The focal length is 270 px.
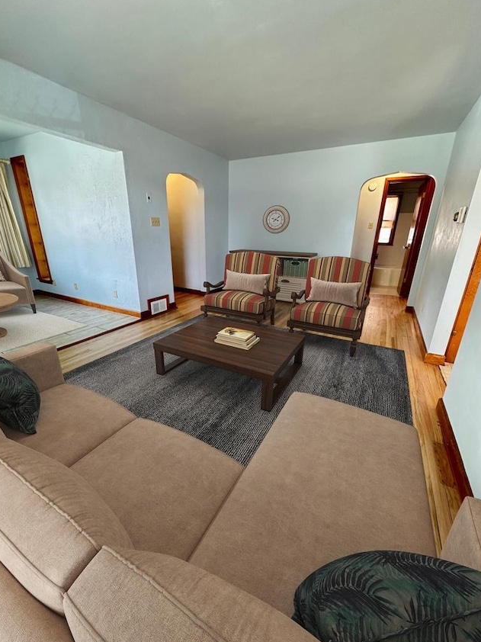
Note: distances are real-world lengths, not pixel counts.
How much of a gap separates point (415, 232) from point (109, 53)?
497 cm

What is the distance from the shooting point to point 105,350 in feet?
9.89

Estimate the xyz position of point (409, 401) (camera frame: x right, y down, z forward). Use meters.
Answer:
(1.38, 0.66, 2.19)

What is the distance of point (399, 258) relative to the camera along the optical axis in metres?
7.11

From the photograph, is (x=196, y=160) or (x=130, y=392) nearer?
(x=130, y=392)

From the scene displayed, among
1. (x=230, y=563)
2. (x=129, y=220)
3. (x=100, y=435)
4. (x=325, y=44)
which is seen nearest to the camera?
(x=230, y=563)

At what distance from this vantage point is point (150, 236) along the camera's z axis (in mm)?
3889

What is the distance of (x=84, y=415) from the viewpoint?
1.31 meters

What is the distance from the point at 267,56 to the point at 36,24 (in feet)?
5.44

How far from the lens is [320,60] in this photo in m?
2.17

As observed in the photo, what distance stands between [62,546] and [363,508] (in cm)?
89

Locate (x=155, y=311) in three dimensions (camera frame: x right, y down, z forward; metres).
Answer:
(-1.33, -0.15, 4.17)

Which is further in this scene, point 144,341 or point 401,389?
point 144,341

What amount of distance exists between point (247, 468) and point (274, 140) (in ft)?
14.8

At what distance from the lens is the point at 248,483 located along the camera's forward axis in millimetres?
1003

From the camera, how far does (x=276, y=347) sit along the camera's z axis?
2332 millimetres

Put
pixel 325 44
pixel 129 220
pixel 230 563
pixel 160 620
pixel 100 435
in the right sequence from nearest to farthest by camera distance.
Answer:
pixel 160 620 < pixel 230 563 < pixel 100 435 < pixel 325 44 < pixel 129 220

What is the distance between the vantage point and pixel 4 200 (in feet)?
15.3

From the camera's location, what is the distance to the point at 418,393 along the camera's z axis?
232cm

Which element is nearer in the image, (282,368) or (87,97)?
(282,368)

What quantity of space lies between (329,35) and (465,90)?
1647 millimetres

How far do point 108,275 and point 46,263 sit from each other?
1881 mm

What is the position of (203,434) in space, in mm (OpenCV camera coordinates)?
(-254, 774, 1819)
